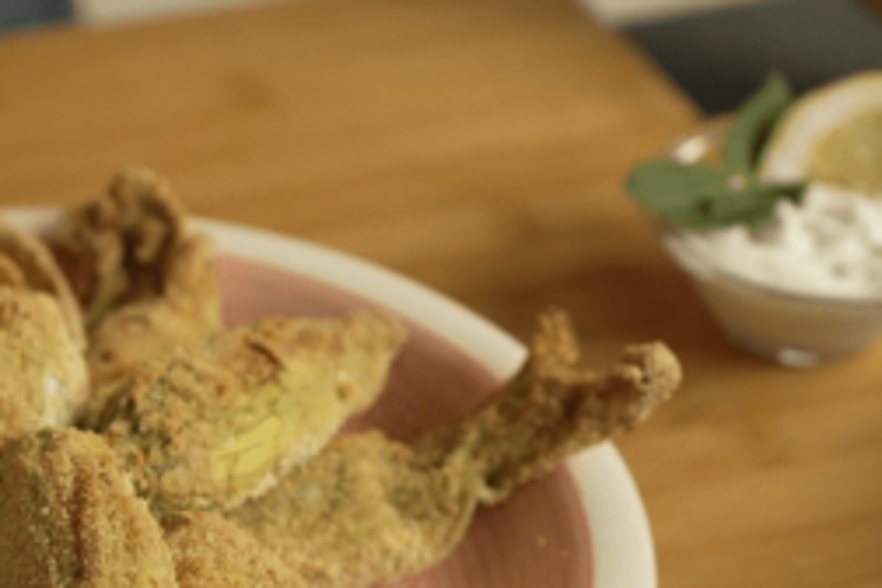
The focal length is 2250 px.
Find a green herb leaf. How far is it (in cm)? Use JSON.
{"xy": [705, 194], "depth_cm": 57.1}
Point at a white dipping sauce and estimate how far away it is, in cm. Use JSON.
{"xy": [841, 243], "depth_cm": 57.9}
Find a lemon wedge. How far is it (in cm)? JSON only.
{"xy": [869, 131], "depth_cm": 60.0}
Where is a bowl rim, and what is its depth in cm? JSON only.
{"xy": [824, 299], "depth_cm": 55.0}
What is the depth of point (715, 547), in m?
0.529
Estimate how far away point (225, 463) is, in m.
0.467
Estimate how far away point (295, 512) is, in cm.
48.4
